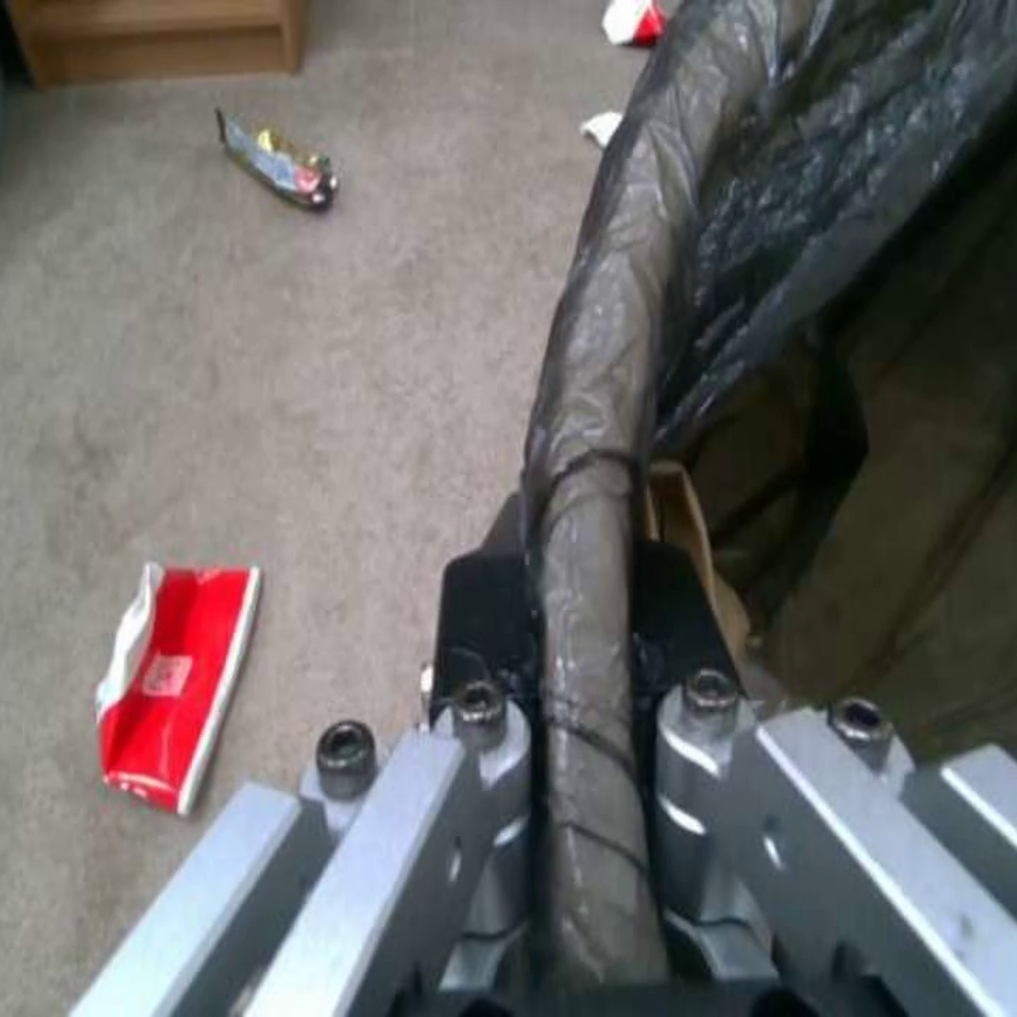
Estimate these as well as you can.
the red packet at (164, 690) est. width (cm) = 8.4
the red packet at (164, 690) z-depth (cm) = 50.6
